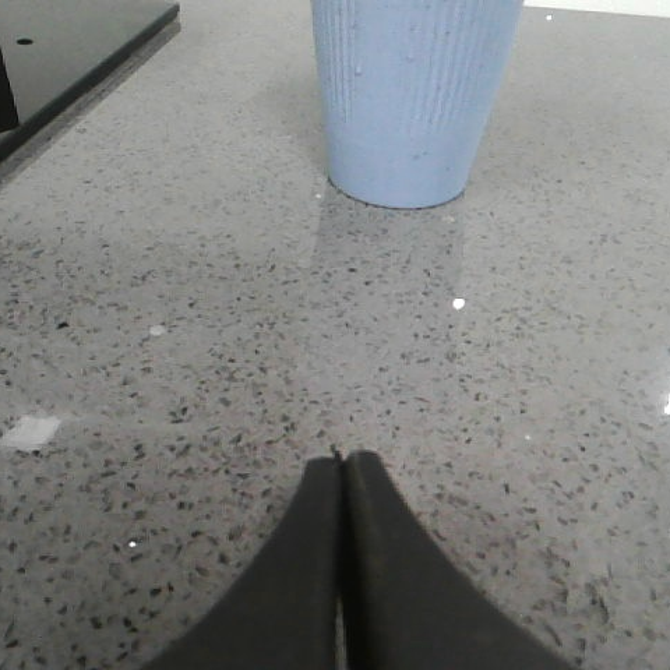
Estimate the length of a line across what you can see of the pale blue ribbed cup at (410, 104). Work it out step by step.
Actual size ≈ 6.0 cm
Edge pixels: (323, 104), (492, 104)
Size in pixels = 492 − 323 = 169 px
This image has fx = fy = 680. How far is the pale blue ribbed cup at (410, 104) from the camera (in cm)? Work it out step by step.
Depth = focal length × actual size ÷ size in pixels = 680 × 6.0 ÷ 169 = 24.1 cm
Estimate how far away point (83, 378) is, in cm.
17.6
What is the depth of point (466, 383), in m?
0.183
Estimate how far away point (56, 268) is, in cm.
21.3
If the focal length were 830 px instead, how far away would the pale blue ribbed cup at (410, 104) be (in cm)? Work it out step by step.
Depth = focal length × actual size ÷ size in pixels = 830 × 6.0 ÷ 169 = 29.5 cm
